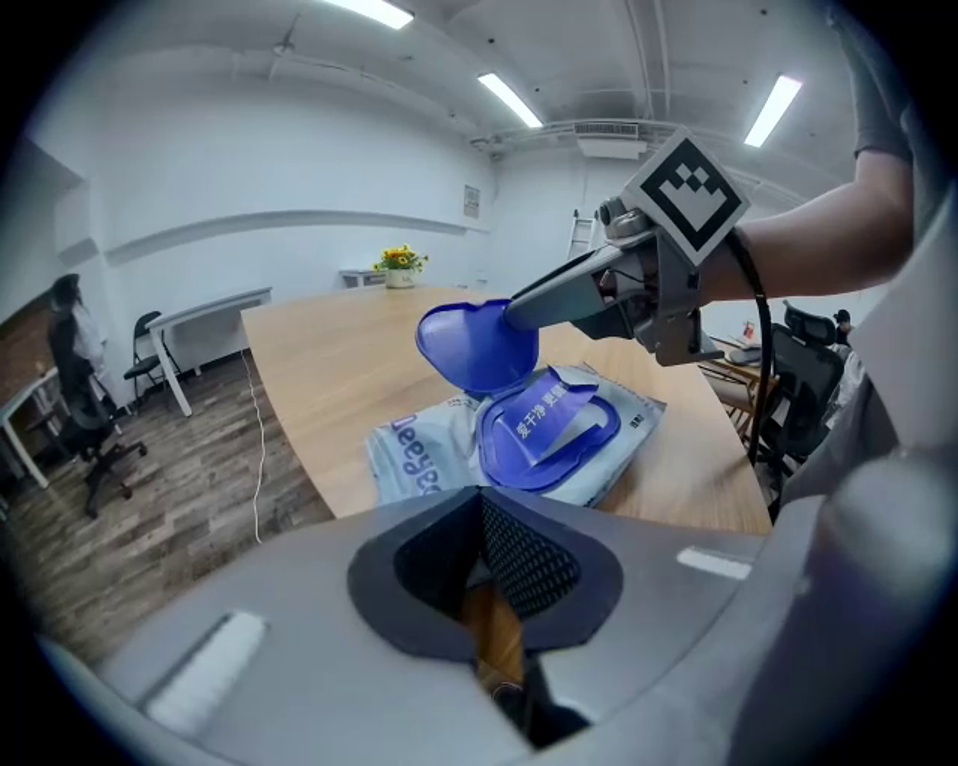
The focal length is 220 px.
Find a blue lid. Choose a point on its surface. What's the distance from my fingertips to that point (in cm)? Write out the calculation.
Where the fingertips would meet: at (493, 480), depth ≈ 11.0 cm
Blue lid: at (467, 341), depth ≈ 17.0 cm
Ahead = object depth - fingertip depth = 17.0 - 11.0 = 6.0 cm
Right of the fingertips ≈ -1.6 cm
Down from the fingertips ≈ -8.0 cm
Straight-line distance = √(ahead² + right² + down²) = √(6.0² + (-1.6)² + (-8.0)²) = 10.1 cm
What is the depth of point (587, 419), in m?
0.136
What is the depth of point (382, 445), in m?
0.124
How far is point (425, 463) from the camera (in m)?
0.113
